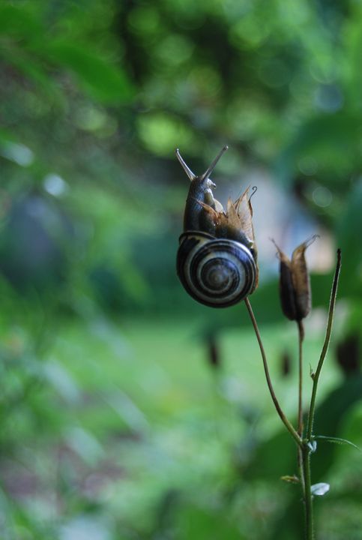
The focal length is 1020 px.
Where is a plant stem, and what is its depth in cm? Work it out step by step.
Pixel: (324, 346)
Endpoints: (306, 439), (339, 249)
Size in pixels = √((339 - 306)² + (439 - 249)²) = 193 px
Actual size ≈ 4.6 cm
Distance = focal length × actual size / size in pixels = 1020 × 4.6 / 193 = 24.3 cm
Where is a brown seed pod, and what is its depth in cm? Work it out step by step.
Pixel: (295, 282)
Endpoints: (294, 319), (297, 246)
Size in pixels = √((297 - 294)² + (319 - 246)²) = 73 px
Actual size ≈ 2.0 cm
Distance = focal length × actual size / size in pixels = 1020 × 2.0 / 73 = 27.9 cm
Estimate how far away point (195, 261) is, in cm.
24.1
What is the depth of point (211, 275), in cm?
23.9
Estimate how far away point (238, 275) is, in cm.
24.0
